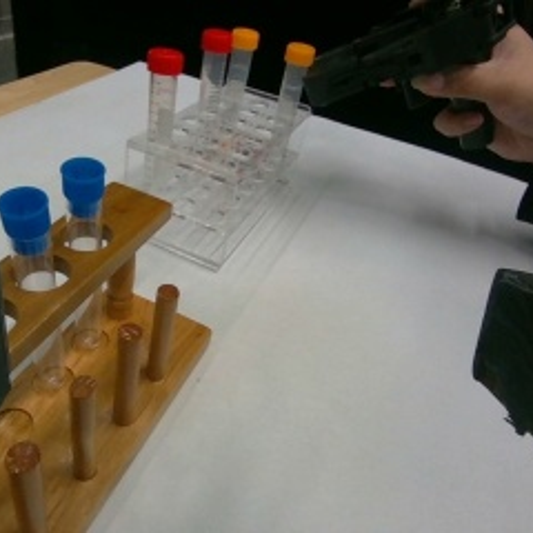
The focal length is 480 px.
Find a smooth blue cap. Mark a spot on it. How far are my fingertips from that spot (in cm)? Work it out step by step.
Where the fingertips would meet: at (236, 299), depth: about 11.4 cm
Smooth blue cap: at (83, 169), depth: about 18.0 cm
Ahead = object depth - fingertip depth = 18.0 - 11.4 = 6.6 cm
Right of the fingertips: about -5.2 cm
Down from the fingertips: about -4.4 cm
Total distance = sqrt(ahead^2 + right^2 + down^2) = sqrt(6.6^2 + (-5.2)^2 + (-4.4)^2) = 9.5 cm
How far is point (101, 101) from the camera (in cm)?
53.5
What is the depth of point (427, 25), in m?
0.331
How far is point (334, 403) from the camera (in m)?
0.260
